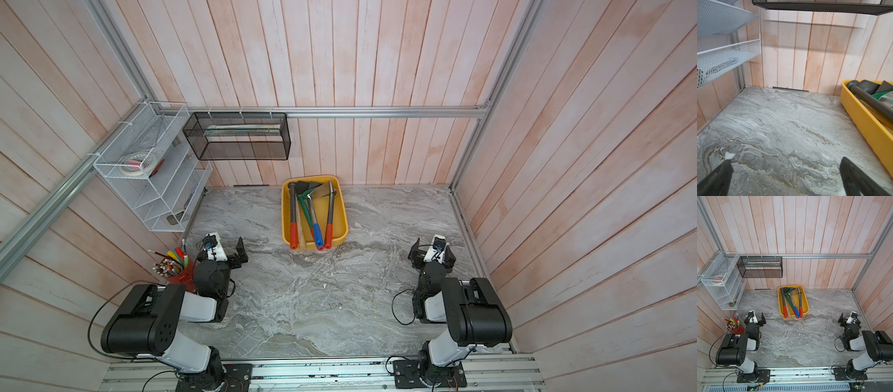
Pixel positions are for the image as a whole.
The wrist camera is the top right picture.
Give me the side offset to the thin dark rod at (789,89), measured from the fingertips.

The off-center distance of the thin dark rod at (789,89) from the gripper centerline is 1.7 cm to the right.

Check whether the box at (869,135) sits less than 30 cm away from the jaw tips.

yes

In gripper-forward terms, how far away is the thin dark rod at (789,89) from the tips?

Counting only the direction the gripper points, the thin dark rod at (789,89) is ahead of the jaw tips by 38.6 cm.

